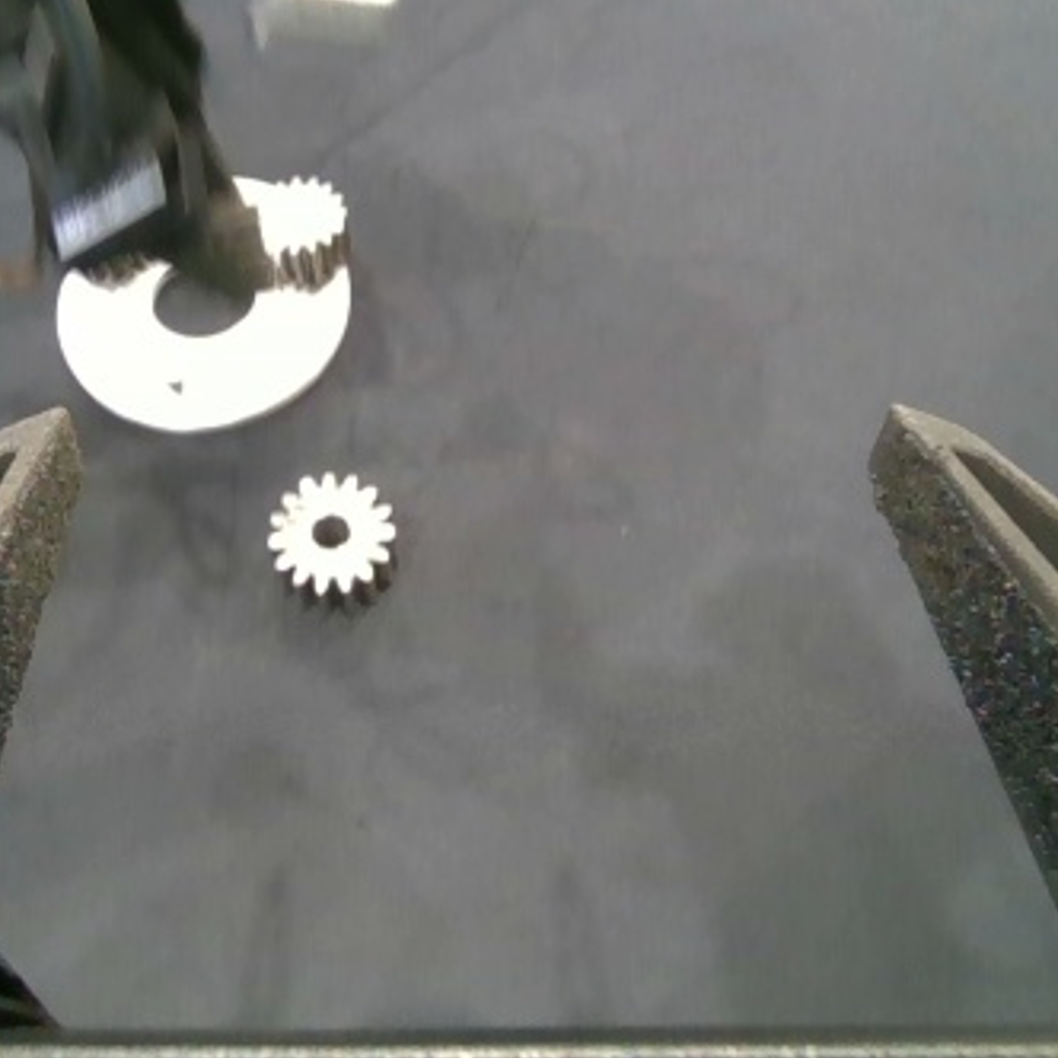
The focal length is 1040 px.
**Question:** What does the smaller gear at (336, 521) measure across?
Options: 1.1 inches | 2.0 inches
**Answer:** 2.0 inches

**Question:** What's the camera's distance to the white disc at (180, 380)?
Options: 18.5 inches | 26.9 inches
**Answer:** 18.5 inches

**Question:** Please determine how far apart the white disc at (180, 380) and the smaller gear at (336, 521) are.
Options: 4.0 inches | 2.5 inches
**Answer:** 4.0 inches

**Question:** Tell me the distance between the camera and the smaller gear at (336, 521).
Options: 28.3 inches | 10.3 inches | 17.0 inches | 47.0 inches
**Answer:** 17.0 inches

